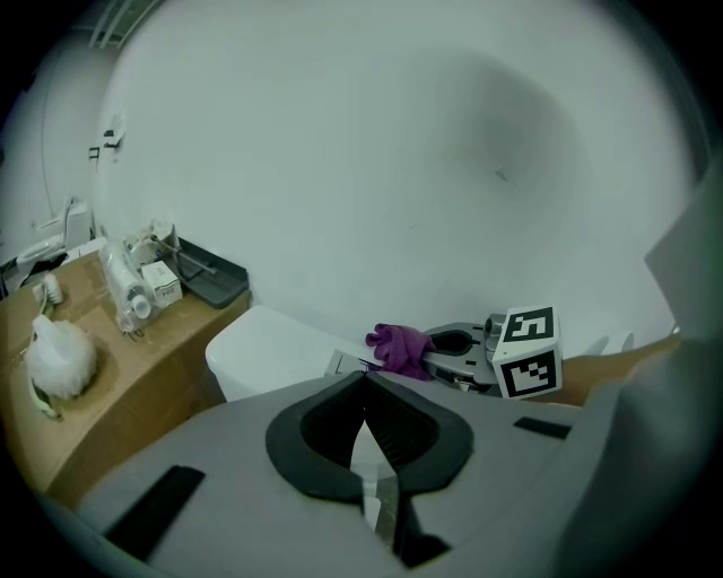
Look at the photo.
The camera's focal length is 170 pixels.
How far away from the viewer does the white wall located at x=372, y=148 sit?
A) 0.226 metres
B) 0.347 metres
A) 0.226 metres
How far away from the viewer does the spot at x=400, y=348 sit?
A) 0.131 metres
B) 0.206 metres
B) 0.206 metres
How far away from the viewer does the spot at x=489, y=201 sit?
A) 0.349 metres
B) 0.540 metres
C) 0.146 metres
D) 0.226 metres
D) 0.226 metres
